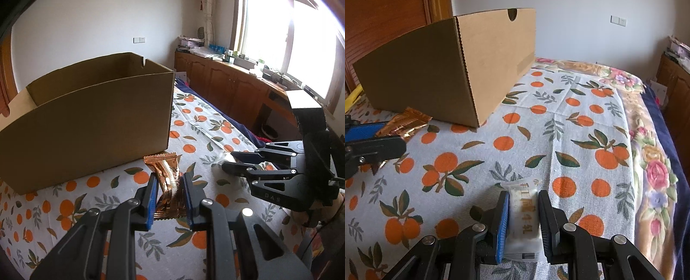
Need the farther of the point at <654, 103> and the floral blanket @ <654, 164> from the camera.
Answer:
the point at <654, 103>
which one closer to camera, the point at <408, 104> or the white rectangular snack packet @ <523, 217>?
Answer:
the white rectangular snack packet @ <523, 217>
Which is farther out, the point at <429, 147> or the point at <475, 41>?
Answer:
the point at <429, 147>
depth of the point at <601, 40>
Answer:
1399 millimeters
